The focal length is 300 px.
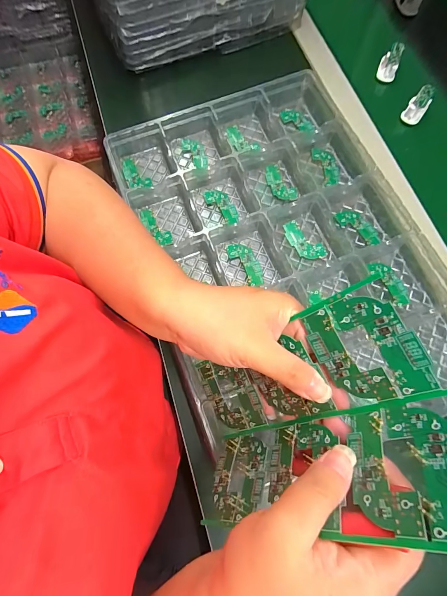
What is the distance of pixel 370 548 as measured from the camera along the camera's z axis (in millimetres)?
141

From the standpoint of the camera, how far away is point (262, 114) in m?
0.459

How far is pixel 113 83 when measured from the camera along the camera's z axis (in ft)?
2.231

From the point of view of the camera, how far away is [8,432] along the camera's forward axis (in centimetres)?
15.9

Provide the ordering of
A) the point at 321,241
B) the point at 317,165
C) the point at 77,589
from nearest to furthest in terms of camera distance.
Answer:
1. the point at 77,589
2. the point at 321,241
3. the point at 317,165

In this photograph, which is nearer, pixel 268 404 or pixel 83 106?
pixel 268 404

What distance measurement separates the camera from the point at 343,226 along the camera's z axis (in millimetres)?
402

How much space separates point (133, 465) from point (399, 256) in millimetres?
376

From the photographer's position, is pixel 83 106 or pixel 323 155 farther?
pixel 83 106

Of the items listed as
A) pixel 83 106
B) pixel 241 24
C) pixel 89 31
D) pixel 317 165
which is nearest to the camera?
pixel 317 165

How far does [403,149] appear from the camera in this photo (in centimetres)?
48.9

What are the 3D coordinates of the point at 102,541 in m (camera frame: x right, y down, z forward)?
(-0.076, 0.152, 0.172)

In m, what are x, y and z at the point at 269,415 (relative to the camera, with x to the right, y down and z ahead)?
(0.035, 0.094, 0.232)

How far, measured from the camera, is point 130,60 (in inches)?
18.65

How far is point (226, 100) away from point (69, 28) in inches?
27.60

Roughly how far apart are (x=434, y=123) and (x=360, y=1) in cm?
59.8

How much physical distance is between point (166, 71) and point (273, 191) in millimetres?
294

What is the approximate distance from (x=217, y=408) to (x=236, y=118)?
15.95 inches

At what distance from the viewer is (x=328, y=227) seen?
0.398 metres

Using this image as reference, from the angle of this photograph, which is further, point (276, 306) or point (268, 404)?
point (268, 404)

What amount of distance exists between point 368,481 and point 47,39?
45.83 inches

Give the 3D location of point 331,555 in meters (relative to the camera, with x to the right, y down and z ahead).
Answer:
(0.051, 0.124, 0.140)

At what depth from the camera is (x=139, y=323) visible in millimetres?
232
